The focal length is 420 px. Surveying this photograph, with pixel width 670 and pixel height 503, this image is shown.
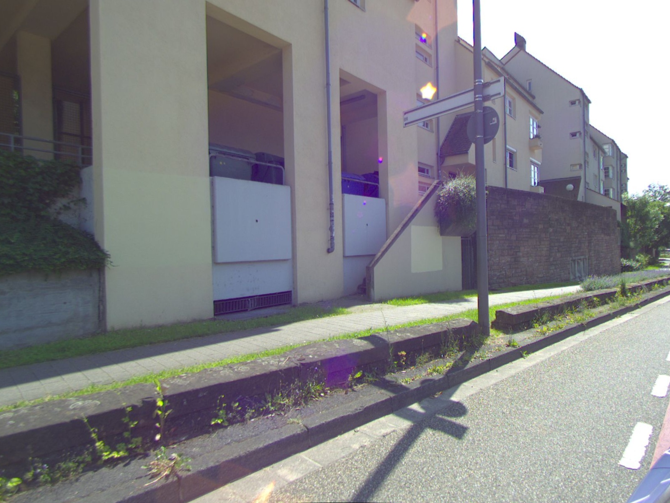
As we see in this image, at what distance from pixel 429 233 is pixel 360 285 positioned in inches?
109

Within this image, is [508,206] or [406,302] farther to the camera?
[508,206]

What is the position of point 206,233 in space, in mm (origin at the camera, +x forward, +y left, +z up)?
(7748, 2380, 319)

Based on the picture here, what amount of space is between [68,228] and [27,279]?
1203 millimetres

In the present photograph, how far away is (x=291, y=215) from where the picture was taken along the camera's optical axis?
31.3 ft

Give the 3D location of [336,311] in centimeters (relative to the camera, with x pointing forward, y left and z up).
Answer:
(832, -3, -114)

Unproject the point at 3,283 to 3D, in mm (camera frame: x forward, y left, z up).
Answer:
(5508, 4310, -405)

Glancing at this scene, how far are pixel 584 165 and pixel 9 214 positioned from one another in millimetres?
40036

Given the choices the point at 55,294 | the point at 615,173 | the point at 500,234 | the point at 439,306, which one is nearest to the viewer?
the point at 55,294

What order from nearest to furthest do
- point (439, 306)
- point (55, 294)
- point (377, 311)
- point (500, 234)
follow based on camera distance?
point (55, 294) < point (377, 311) < point (439, 306) < point (500, 234)

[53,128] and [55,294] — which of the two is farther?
[53,128]

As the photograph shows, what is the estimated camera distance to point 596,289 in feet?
36.9

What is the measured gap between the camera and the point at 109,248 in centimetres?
647

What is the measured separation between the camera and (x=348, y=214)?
10.9m

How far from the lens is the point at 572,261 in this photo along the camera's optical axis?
19.8 meters

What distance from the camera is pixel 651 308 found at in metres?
11.1

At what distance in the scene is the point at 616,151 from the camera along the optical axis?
52546 millimetres

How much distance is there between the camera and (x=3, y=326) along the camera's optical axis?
216 inches

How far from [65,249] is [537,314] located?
7.64 meters

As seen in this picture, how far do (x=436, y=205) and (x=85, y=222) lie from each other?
9.38 m

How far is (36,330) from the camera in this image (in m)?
5.75

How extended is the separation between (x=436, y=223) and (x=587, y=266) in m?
14.0

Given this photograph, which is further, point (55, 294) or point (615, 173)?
point (615, 173)
